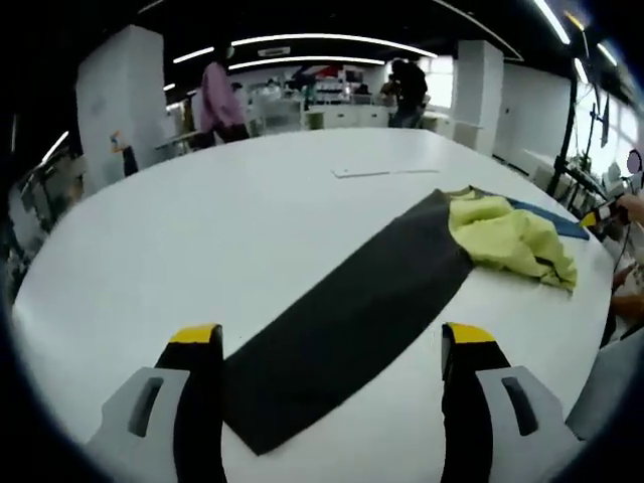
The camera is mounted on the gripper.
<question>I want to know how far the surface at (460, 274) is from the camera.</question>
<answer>23 centimetres</answer>
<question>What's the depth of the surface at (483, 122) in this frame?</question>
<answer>287 centimetres</answer>
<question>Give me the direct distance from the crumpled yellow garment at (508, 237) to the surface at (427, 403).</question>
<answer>25 centimetres</answer>
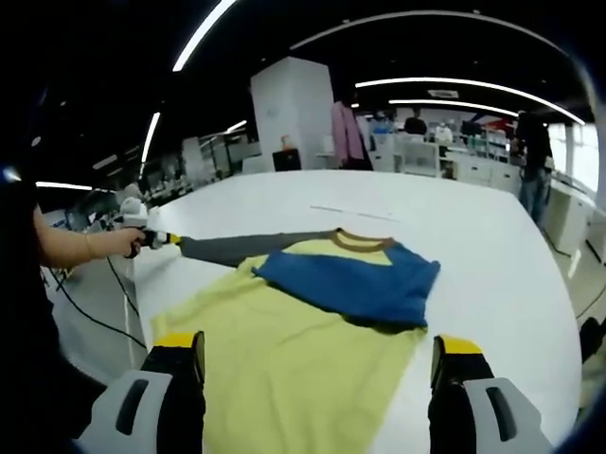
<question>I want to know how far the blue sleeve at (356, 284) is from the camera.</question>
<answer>29 centimetres</answer>
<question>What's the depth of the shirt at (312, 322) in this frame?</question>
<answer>25 centimetres</answer>
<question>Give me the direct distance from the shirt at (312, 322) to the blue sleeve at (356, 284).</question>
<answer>9 centimetres</answer>
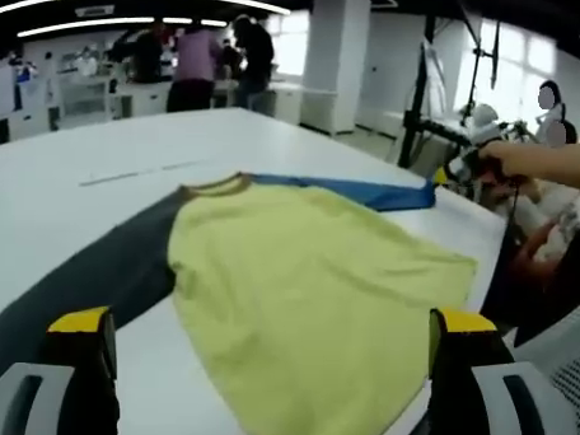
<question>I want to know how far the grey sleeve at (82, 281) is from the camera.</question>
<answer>23 centimetres</answer>
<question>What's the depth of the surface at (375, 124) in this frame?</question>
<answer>463 centimetres</answer>
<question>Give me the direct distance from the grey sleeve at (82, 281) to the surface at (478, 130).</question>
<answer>64 centimetres</answer>
